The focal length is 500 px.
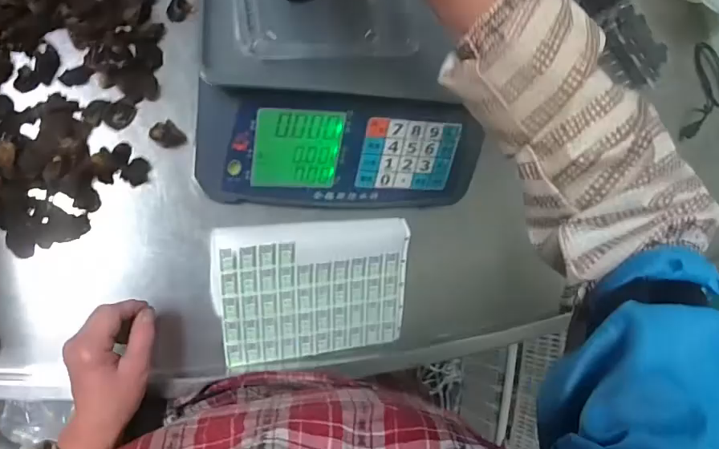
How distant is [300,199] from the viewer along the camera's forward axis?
1.742 feet

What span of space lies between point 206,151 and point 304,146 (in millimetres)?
99

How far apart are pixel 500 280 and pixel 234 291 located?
53.3cm

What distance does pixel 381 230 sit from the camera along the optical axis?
0.540 metres

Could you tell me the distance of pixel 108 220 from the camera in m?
1.245

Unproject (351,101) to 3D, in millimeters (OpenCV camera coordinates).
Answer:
(-6, -120, 479)

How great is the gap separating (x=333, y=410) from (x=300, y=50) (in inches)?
12.47

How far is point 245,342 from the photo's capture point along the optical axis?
520 mm

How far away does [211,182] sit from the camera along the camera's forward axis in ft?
1.600

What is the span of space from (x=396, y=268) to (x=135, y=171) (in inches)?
12.27

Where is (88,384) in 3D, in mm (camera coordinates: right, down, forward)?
(-204, 132, 332)

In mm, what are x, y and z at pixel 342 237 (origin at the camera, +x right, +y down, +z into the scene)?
(-18, 14, 526)

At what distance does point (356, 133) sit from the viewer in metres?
0.503

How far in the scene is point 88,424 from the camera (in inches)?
13.02

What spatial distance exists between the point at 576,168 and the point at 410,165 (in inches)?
11.37

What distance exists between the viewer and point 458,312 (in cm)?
85.0

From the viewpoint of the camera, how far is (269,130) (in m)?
0.472
